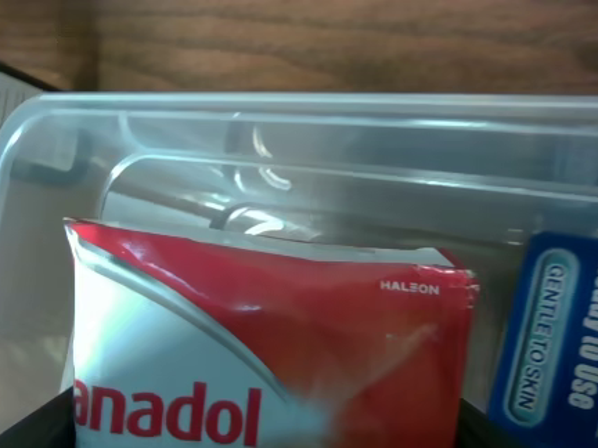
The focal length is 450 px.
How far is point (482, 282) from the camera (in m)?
0.151
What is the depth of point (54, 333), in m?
0.144
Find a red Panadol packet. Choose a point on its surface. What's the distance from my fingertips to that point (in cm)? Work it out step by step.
Where the fingertips would meet: pixel (259, 411), depth ≈ 9.5 cm
Red Panadol packet: pixel (269, 350), depth ≈ 6.7 cm
Forward = object depth - fingertip depth = 6.7 - 9.5 = -2.8 cm
Right of the fingertips ≈ 0.2 cm
Down from the fingertips ≈ -1.9 cm
Total distance = √(forward² + right² + down²) = √((-2.8)² + 0.2² + (-1.9)²) = 3.4 cm
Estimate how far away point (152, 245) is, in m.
0.068
